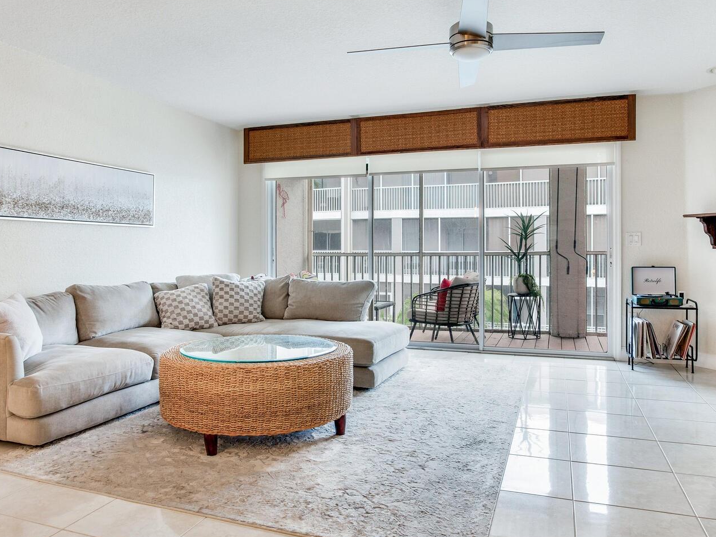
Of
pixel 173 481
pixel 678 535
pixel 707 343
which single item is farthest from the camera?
pixel 707 343

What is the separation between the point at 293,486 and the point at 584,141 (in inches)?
164

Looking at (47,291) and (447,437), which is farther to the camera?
(47,291)

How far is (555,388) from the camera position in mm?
4169

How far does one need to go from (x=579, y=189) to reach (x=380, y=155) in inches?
80.8

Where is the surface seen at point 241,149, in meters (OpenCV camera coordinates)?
(-1.39, -1.42, 6.46)

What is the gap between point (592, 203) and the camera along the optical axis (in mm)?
5422

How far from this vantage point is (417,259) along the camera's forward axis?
242 inches

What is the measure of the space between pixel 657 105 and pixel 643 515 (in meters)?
4.06

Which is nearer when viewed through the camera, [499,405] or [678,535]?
[678,535]

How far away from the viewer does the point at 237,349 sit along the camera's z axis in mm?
3198

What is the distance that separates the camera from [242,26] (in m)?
3.43

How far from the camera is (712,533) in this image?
2054 millimetres

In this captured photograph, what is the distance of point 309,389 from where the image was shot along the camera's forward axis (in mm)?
2896

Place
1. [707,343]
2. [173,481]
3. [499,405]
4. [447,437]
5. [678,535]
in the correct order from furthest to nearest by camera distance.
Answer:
[707,343] > [499,405] > [447,437] > [173,481] > [678,535]

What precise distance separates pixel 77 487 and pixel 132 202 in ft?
9.73

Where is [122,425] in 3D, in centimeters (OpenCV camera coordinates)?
(-142, 94, 328)

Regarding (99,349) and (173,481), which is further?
(99,349)

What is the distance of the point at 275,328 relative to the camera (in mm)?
4515

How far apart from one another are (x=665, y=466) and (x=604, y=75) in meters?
3.12

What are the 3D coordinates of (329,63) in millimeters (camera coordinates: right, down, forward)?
(-220, -1559, 4106)

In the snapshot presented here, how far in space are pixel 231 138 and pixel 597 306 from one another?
14.5 feet

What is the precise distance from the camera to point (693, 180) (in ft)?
16.0
